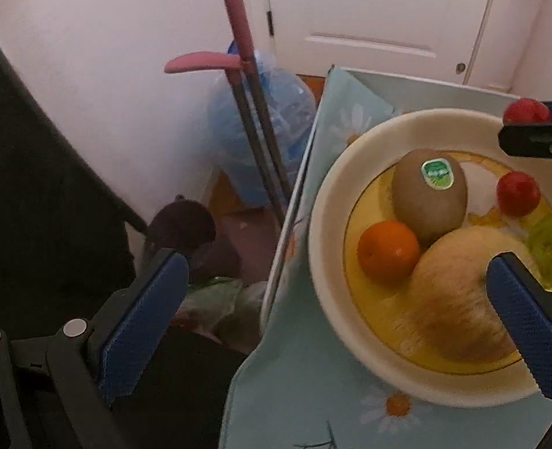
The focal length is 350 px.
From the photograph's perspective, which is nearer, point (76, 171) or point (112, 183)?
point (76, 171)

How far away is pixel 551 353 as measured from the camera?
61mm

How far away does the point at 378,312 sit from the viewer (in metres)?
0.196

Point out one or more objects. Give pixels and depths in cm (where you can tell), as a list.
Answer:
- green sticker (437,173): 18.9 cm
- large yellow pear-like fruit (457,300): 13.6 cm
- small red fruit (518,192): 19.1 cm
- larger red fruit (526,111): 14.9 cm
- cream bowl (336,197): 21.0 cm
- water jug (290,111)

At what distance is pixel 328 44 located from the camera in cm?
116.1

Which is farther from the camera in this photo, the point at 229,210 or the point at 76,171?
the point at 229,210

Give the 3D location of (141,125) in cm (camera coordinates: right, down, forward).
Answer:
(-30.8, -20.6, 73.4)

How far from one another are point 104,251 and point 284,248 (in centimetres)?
33.4

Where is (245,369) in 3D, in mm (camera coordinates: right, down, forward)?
(-18, 78, 178)

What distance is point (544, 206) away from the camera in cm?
20.2

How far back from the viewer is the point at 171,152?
88.6 cm

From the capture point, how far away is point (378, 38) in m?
1.074

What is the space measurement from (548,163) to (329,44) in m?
1.151

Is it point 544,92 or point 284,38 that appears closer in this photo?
point 544,92

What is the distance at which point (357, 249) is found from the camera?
0.214 m

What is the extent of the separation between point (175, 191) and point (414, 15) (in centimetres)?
93.2

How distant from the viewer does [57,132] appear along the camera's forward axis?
30.3 centimetres

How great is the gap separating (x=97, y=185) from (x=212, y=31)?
0.726 m
